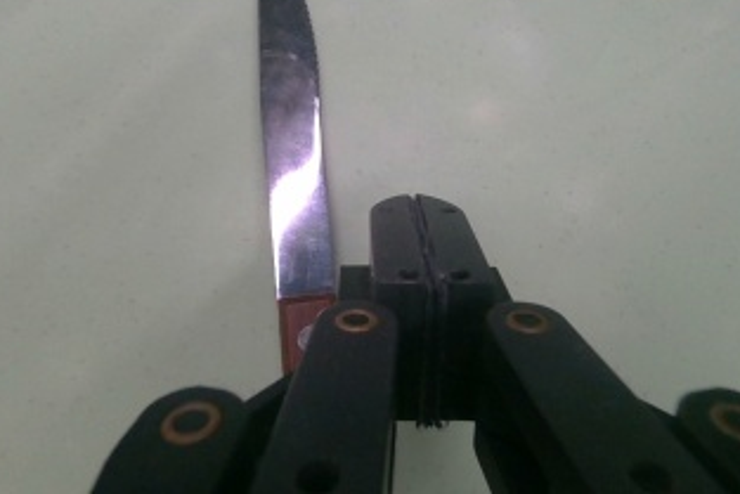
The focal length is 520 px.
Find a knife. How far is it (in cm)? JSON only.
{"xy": [287, 50], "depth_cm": 14.0}
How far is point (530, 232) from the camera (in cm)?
12.8
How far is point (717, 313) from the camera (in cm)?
12.6
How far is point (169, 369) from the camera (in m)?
0.110
